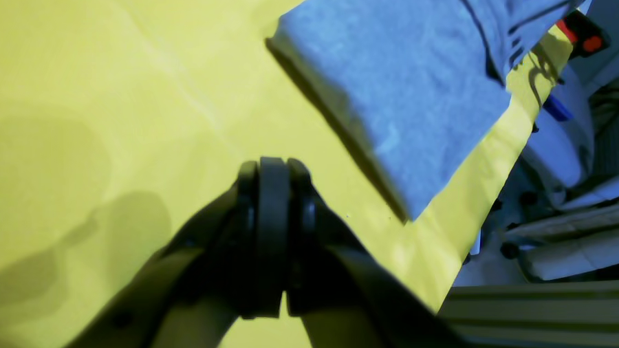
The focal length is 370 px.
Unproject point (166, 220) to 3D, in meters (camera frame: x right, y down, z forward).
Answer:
(-0.073, 0.023, 0.181)

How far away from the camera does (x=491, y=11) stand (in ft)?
1.405

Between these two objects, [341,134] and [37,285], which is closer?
[37,285]

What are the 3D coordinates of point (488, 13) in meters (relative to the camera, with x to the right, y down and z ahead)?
(0.182, -0.164, 0.422)

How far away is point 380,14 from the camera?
32.4 cm

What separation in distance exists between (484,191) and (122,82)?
0.310 m

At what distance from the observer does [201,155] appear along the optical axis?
0.202m

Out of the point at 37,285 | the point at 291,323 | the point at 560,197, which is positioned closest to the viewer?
the point at 37,285

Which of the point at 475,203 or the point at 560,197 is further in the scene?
the point at 560,197

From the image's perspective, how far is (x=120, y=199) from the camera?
17.1 centimetres

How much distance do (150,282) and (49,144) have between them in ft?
0.429

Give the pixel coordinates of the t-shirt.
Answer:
(403, 84)

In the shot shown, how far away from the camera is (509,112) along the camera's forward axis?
42.5cm

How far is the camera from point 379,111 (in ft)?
0.933

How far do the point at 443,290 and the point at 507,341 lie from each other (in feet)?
0.326

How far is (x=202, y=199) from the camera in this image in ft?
0.644

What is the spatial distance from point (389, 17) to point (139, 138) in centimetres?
23.7

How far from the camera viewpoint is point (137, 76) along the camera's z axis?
19.1 cm
